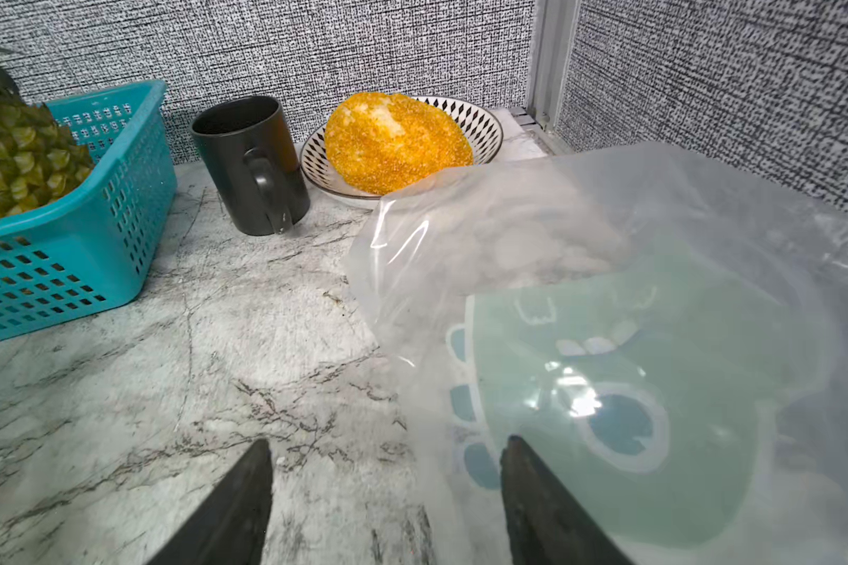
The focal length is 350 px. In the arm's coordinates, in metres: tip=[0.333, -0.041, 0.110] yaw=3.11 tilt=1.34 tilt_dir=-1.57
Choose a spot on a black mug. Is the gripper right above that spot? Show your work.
Black mug: pixel (259, 126)
Going straight down, the gripper lands at: (418, 561)
Error right in the image ≈ -0.109 m
Error up in the image ≈ 0.245 m
Image right, in the arm's axes = (cos(yaw), sin(yaw)) = (cos(3.11), sin(3.11)) = (-1.000, 0.032)
Image up, in the arm's axes = (-sin(yaw), cos(yaw)) = (-0.032, -1.000)
Move = error right * image right + error up * image up = -0.109 * (-1.000, 0.032) + 0.245 * (-0.032, -1.000) = (0.101, -0.248) m
New position = tip + move = (0.333, -0.041) + (0.101, -0.248) = (0.434, -0.289) m
Length of the move = sqrt(0.101^2 + (-0.248)^2) = 0.268 m
Lined up (within 0.02 m)? 0.268 >= 0.02, so no
